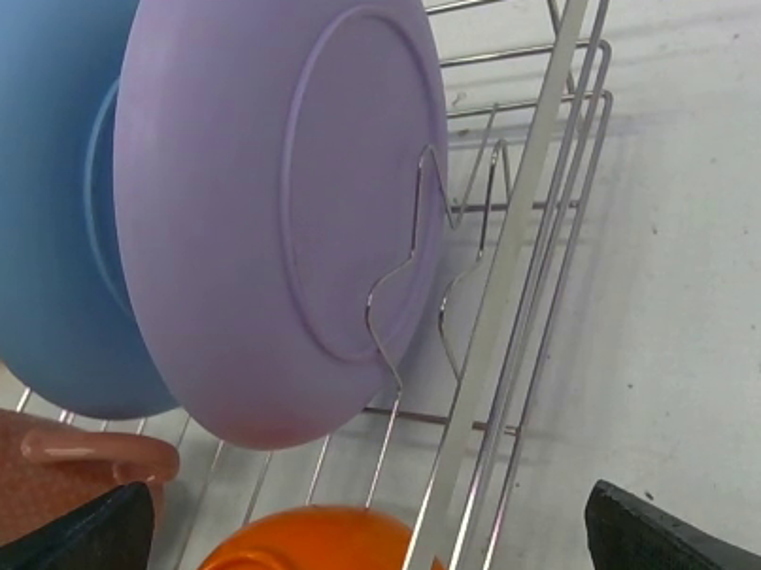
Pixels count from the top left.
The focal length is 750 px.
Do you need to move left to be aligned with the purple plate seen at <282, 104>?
Yes.
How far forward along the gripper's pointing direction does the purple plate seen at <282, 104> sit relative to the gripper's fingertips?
112 millimeters.
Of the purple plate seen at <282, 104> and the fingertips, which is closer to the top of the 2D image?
The purple plate seen at <282, 104>.
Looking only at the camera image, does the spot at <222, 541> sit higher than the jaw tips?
No.
